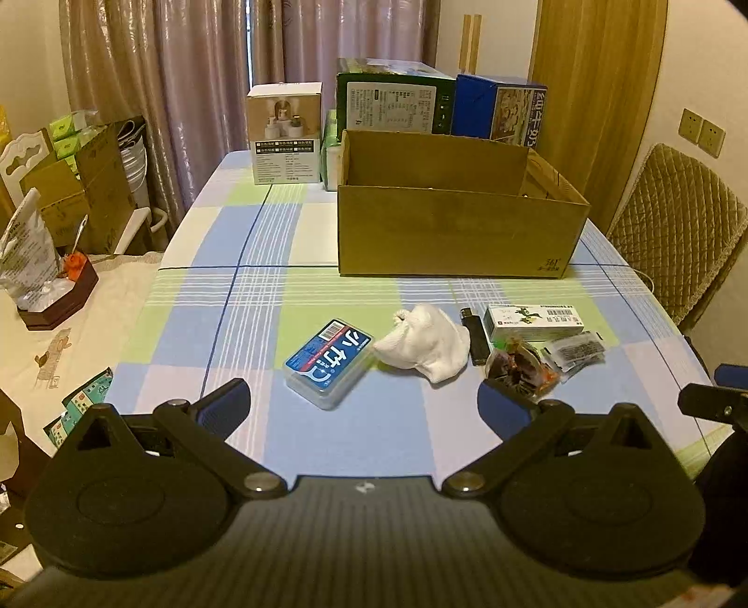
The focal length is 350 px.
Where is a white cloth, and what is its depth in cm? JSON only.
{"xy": [428, 343], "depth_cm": 32.8}
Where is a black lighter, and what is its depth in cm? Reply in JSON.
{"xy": [476, 337], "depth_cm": 38.1}
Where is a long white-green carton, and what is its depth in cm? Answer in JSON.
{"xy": [533, 322], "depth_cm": 37.6}
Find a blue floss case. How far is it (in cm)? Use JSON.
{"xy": [329, 362], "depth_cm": 31.9}
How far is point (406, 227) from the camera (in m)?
0.410
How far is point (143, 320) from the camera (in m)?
0.384
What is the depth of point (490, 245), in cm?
43.1
